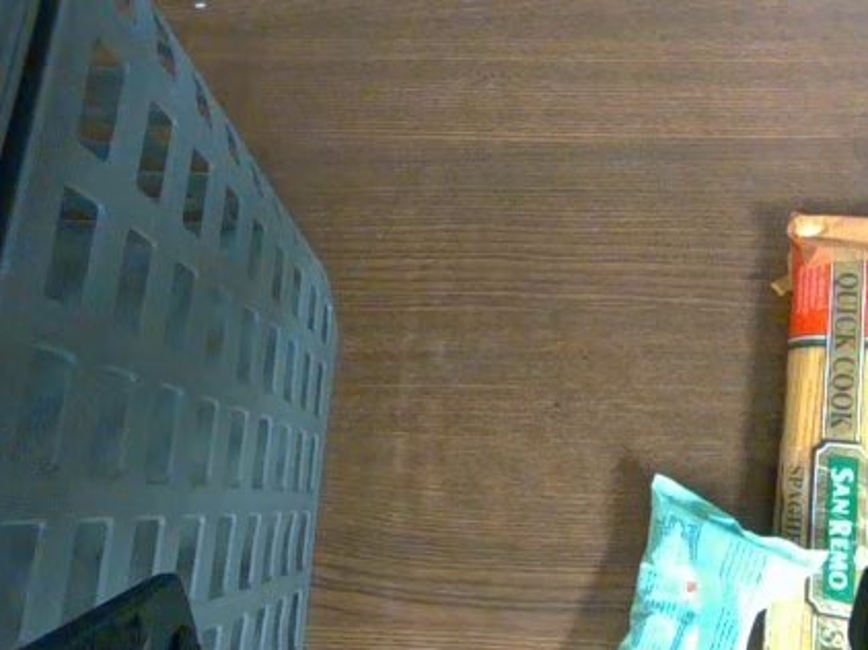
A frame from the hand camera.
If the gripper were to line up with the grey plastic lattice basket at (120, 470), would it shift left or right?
Left

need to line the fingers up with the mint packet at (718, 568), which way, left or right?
Right

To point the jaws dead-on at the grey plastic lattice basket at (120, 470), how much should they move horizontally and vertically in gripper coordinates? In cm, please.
10.0 cm to the left, 2.2 cm down

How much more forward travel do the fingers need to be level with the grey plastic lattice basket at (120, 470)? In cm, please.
6.6 cm

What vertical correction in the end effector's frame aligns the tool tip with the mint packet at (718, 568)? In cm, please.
14.4 cm down

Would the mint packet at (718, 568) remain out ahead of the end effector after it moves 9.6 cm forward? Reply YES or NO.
YES

